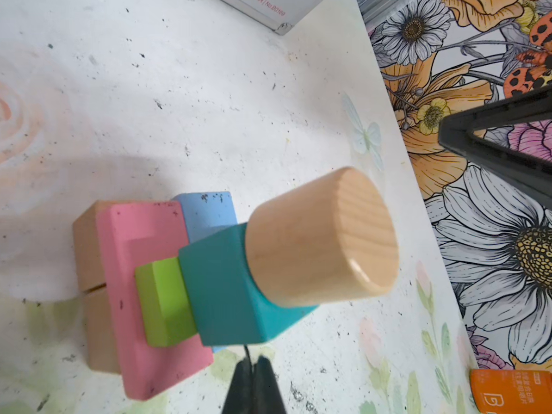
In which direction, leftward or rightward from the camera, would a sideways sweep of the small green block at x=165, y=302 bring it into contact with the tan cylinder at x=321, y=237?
Rightward
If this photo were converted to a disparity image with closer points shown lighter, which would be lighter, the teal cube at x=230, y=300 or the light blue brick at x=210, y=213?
The teal cube
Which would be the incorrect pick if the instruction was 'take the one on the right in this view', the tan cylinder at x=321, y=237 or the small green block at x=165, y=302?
The small green block
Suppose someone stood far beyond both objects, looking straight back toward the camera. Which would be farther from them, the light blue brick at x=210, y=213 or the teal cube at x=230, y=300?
The teal cube
